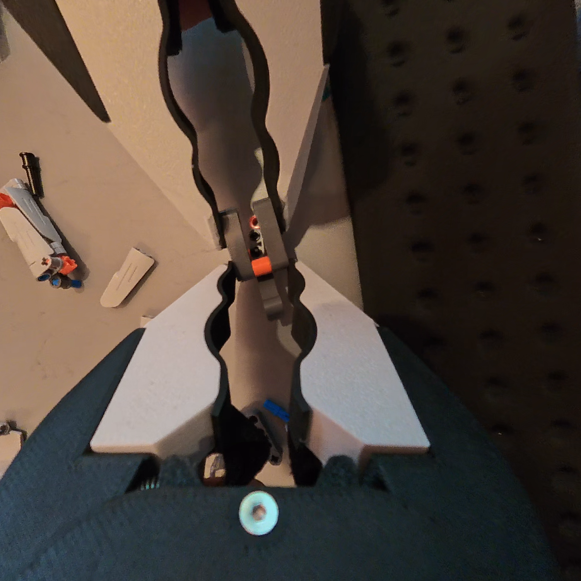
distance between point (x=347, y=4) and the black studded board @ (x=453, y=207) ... 0.10 m
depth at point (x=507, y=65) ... 0.14 m
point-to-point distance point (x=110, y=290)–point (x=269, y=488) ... 0.16 m
